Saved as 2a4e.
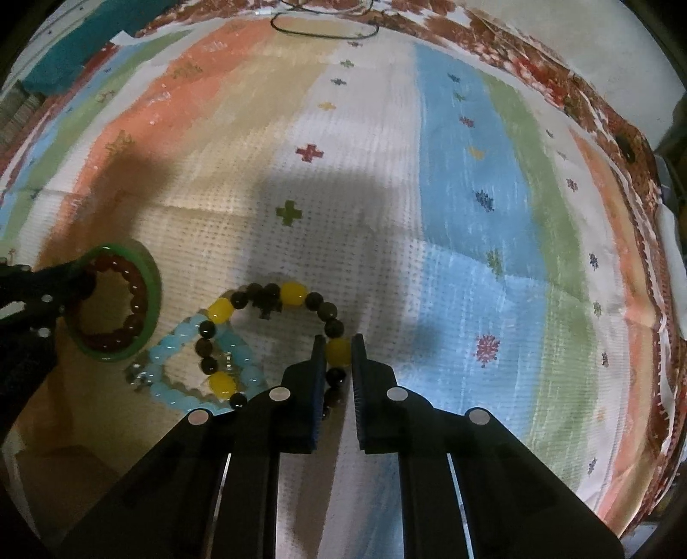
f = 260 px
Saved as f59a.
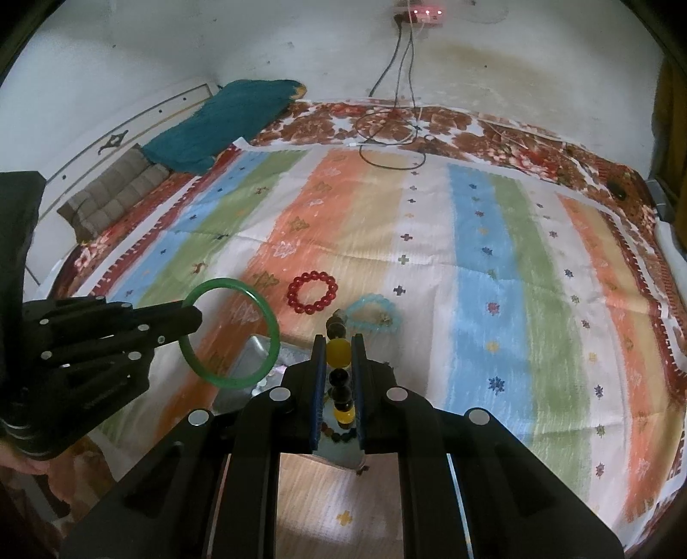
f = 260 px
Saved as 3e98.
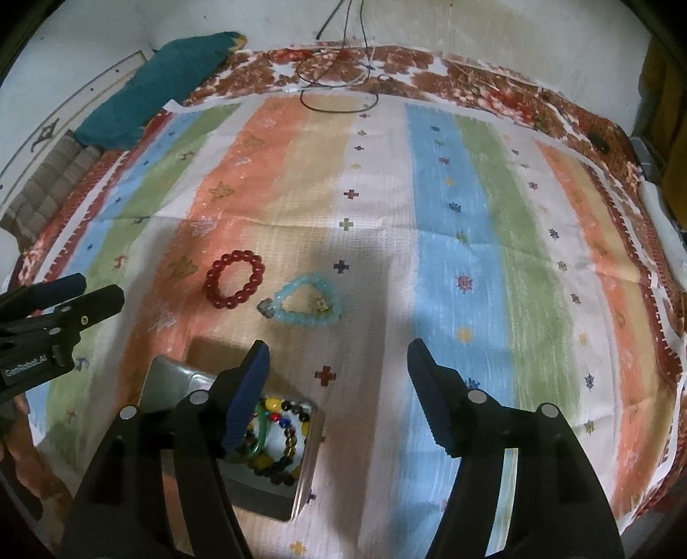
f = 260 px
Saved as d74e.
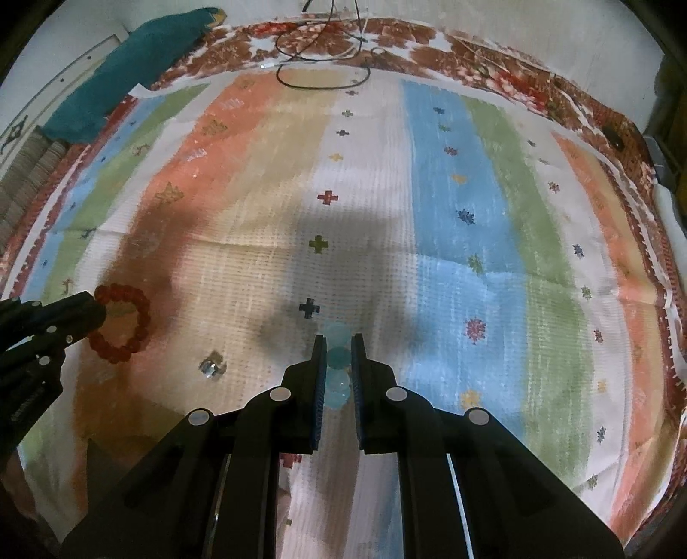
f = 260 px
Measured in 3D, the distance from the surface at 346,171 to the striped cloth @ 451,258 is 5.5 inches.
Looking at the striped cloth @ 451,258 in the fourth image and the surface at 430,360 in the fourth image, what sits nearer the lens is the surface at 430,360 in the fourth image.
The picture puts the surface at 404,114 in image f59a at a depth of 30.9 inches.
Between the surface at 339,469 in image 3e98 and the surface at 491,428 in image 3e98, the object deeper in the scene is the surface at 339,469 in image 3e98.
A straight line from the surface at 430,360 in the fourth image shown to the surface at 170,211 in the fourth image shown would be 11.6 inches long.
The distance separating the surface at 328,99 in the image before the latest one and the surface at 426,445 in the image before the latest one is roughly 24.6 inches.
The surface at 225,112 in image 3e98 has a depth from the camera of 19.0 inches.
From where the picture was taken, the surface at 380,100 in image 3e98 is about 19.1 inches away.
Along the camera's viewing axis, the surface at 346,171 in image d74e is 10.3 inches out.
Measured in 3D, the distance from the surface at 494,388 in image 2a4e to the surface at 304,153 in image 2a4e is 8.1 inches.
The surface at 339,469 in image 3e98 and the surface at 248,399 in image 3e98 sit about 6.0 inches from each other.
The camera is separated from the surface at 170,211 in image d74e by 9.4 inches.
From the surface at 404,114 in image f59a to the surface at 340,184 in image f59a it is 20.0 inches.
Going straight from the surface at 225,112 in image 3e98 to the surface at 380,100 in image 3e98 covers 14.1 inches.
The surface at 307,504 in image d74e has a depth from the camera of 5.5 inches.
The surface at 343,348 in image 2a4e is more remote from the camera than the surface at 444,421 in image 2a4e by 2.2 inches.
